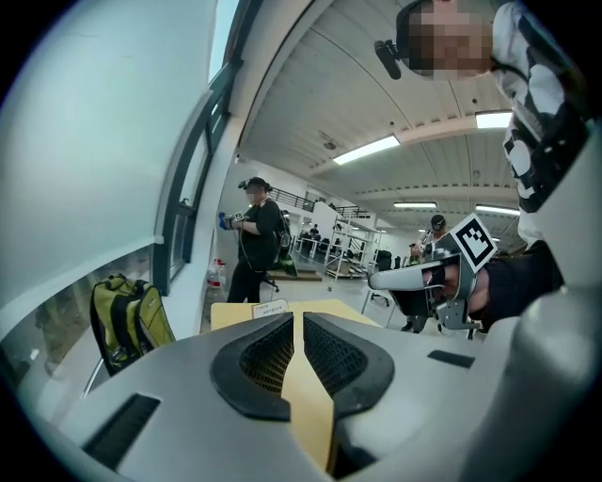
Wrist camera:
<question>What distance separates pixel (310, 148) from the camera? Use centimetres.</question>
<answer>Roughly 260.3cm from the viewpoint.</answer>
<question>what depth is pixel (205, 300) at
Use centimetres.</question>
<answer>I'd estimate 145.2cm.</answer>
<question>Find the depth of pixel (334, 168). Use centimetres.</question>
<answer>324.1cm from the camera.</answer>
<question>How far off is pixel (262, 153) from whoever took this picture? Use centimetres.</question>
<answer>Roughly 295.0cm.</answer>
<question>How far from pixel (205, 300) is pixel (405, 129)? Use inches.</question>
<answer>Roughly 139.0in in a straight line.</answer>
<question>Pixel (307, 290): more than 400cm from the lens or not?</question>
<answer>no</answer>
